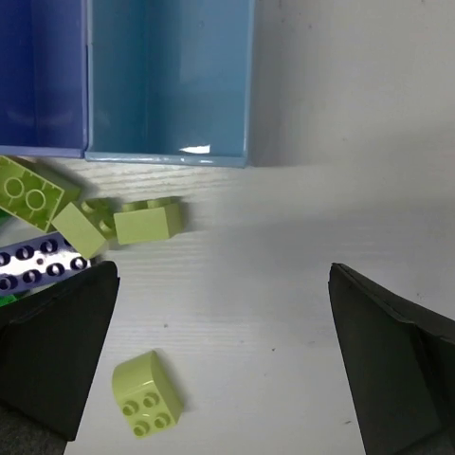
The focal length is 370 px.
When the purple rectangular plastic brick at [24, 265] is moved to the blue tray at [169, 61], does it go right or left in the photo?
1. left
2. right
2. right
If the robot picked up the purple rectangular plastic brick at [24, 265], which horizontal direction would it need to carry it to reach the pale yellow-green lego at [146, 397]?
1. left
2. right
2. right
Hey, can you tell me if the pale yellow-green lego at [146, 397] is narrower than 54 millimetres?
1. No
2. Yes
2. Yes
Which direction in the image, down or up, should the pale yellow-green lego at [146, 397] be moved toward the purple rectangular plastic brick at [24, 265]?
1. down
2. up
2. up
Which is it in the photo: is the blue tray at [169, 61] up or down from the purple rectangular plastic brick at [24, 265]?
1. down
2. up
2. up
